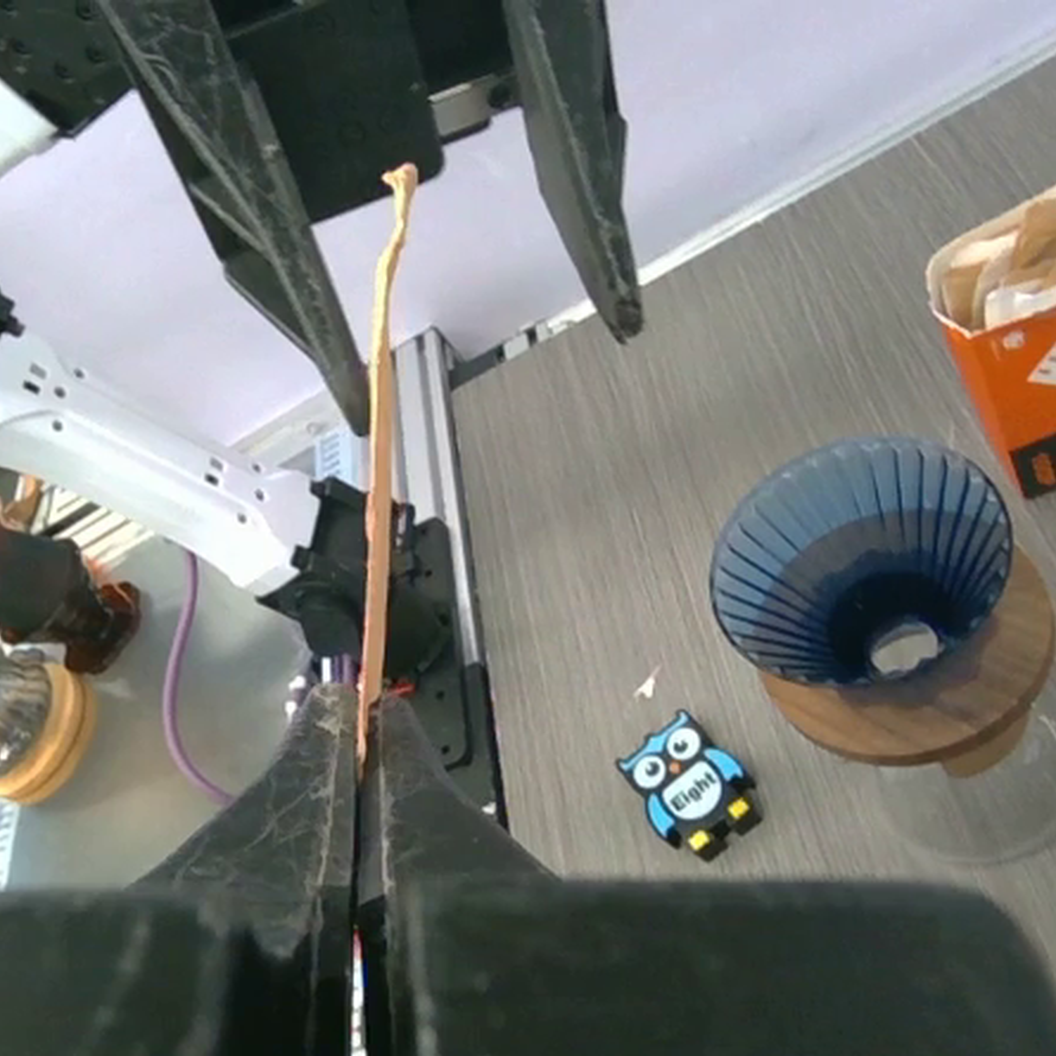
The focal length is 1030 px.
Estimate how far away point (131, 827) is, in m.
0.795
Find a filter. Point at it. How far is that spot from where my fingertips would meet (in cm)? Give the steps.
Where the fingertips would meet: pixel (363, 707), depth ≈ 14.9 cm
Filter: pixel (860, 558), depth ≈ 37.9 cm
Ahead = object depth − fingertip depth = 37.9 − 14.9 = 23.0 cm
Right of the fingertips ≈ 18.0 cm
Down from the fingertips ≈ -2.7 cm
Total distance = √(ahead² + right² + down²) = √(23.0² + 18.0² + (-2.7)²) = 29.3 cm
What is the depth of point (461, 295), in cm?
85.6
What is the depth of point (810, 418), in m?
0.612
